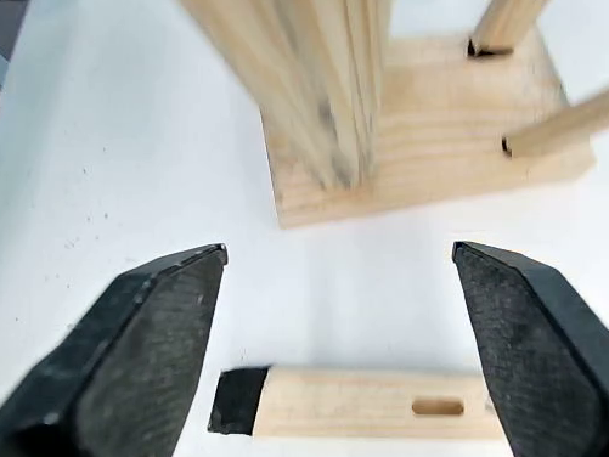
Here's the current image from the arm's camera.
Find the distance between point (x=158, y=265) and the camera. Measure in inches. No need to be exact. 3
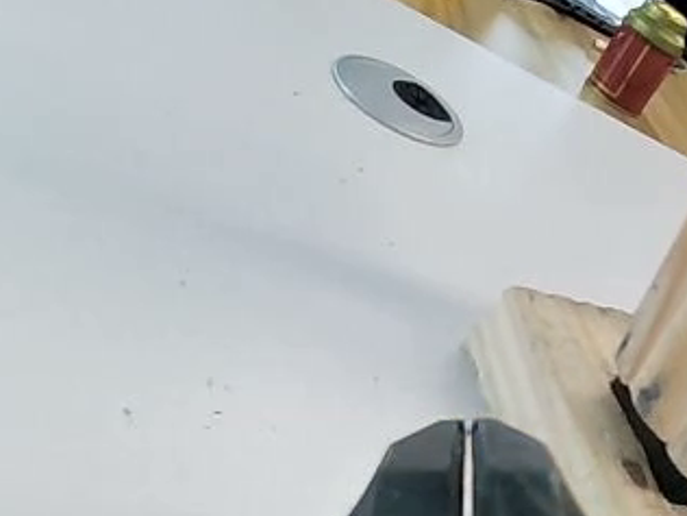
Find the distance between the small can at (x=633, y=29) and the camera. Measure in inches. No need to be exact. 20
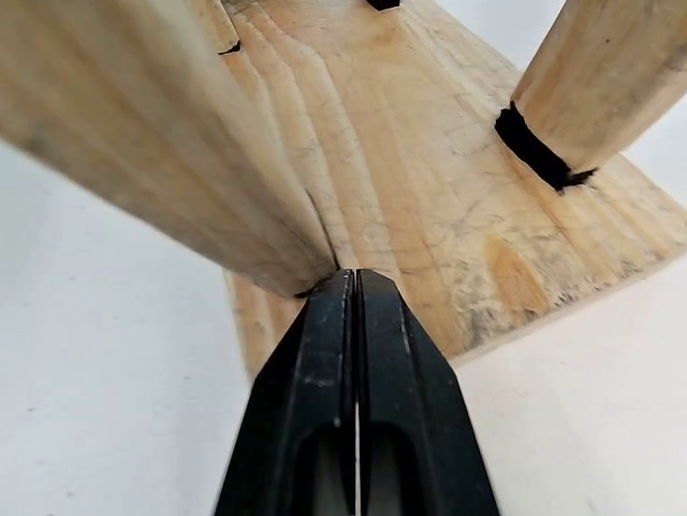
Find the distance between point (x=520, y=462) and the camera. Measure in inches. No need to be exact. 4
